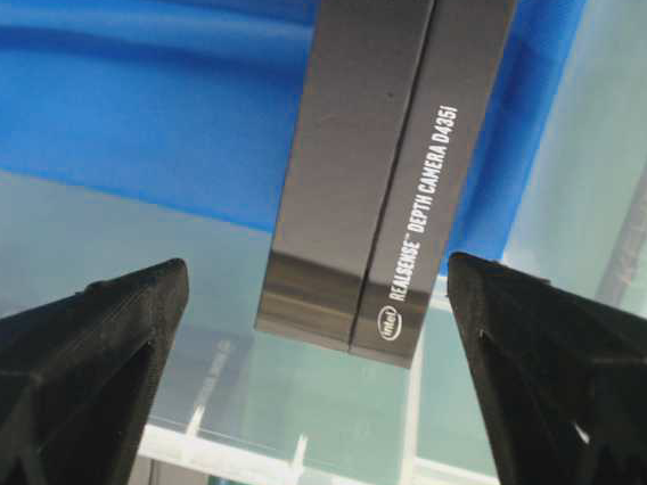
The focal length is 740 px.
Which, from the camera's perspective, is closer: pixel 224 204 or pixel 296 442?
pixel 296 442

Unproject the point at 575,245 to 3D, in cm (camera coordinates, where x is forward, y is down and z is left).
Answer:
(33.1, 0.1, -11.3)

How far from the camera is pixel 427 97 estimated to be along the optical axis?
8.15 inches

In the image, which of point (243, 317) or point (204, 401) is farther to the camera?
point (243, 317)

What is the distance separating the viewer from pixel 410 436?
0.222 metres

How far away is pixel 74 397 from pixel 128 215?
0.232 metres

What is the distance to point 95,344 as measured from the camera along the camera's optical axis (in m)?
0.113

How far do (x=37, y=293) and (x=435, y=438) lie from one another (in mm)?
212

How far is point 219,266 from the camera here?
0.334 metres

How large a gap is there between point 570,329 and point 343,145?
0.122 meters

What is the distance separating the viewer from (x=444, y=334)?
0.296 metres

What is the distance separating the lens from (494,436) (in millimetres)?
130

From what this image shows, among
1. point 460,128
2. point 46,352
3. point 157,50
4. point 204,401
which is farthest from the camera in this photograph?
point 157,50

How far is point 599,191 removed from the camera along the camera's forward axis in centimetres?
32.2

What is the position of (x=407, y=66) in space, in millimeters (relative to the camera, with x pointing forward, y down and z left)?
(205, -49, -23)

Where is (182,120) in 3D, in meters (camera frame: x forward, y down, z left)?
(0.307, -0.051, 0.058)

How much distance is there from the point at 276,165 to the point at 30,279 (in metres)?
0.134

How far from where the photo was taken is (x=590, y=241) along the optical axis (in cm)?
33.0

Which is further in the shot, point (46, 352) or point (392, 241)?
point (392, 241)

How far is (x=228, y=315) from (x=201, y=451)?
0.105 meters

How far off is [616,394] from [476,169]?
23.1 centimetres

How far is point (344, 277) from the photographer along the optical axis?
0.748 feet

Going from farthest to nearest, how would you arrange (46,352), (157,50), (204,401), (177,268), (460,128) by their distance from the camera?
1. (157,50)
2. (204,401)
3. (460,128)
4. (177,268)
5. (46,352)
